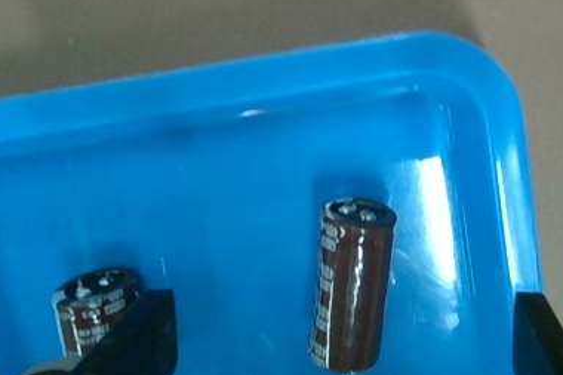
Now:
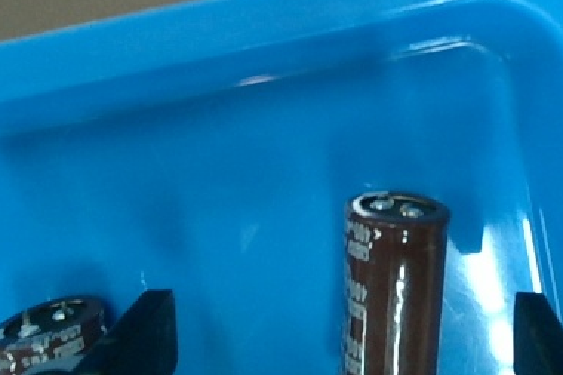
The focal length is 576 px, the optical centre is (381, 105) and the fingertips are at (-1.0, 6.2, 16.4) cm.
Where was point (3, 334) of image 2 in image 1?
[64, 294]
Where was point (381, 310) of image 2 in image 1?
[343, 286]
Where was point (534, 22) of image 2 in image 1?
[461, 90]
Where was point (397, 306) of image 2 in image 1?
[355, 283]
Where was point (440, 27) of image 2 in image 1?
[395, 82]
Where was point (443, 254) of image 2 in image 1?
[390, 247]
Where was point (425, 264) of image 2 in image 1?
[376, 255]
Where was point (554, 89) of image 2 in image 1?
[474, 134]
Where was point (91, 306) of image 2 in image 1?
[127, 276]
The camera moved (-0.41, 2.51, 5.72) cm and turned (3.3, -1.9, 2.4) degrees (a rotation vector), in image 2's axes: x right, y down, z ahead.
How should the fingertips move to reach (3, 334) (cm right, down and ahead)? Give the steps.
Match in image 1: (64, 294)
Lens distortion: small
Corrected for the turn = (64, 294) rotated by (-3.3, 1.9, -2.4) degrees = (91, 341)
Disparity in x = 91 − 3 = 88 px
Pixels from centre = 91 − 381 = -290 px
Depth = (focal length × move right − pixels from centre × move ahead) / disparity = (576 × (-0.41) − (-290) × 5.72) / 88 = (-236.16 − (-1658.8)) / 88 = 1422.64 / 88 = 16.2 cm
Right of the camera ≈ -10.8 cm
Down from the camera ≈ 6.5 cm
Offset = (right, down, depth) − fingertips = (-10.8, 6.5, 16.2) − (-1.0, 6.2, 16.4) = (-9.8, 0.3, -0.2) cm
Would the fingertips close on that exact spot? no
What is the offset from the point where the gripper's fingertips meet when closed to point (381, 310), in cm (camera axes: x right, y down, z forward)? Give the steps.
Match in image 1: (343, 286)
Lens distortion: small
Corrected for the turn = (343, 286) rotated by (-3.3, 1.9, -2.4) degrees = (370, 324)
Disparity in y = 324 − 310 = 14 px
Pixels from centre = 324 − 105 = 219 px
Depth = (focal length × move down − pixels from centre × move ahead) / disparity = (576 × 2.51 − 219 × 5.72) / 14 = (1445.76 − 1252.68) / 14 = 193.08 / 14 = 13.8 cm
Right of the camera = (x − centre x) × depth / focal length = (381 − 381) × 13.8 / 576 = 0.0 cm
Down from the camera = (y − centre y) × depth / focal length = (310 − 105) × 13.8 / 576 = 4.9 cm
Offset = (right, down, depth) − fingertips = (0.0, 4.9, 13.8) − (-1.0, 6.2, 16.4) = (1.0, -1.3, -2.6) cm
Would the fingertips close on that exact spot? maybe
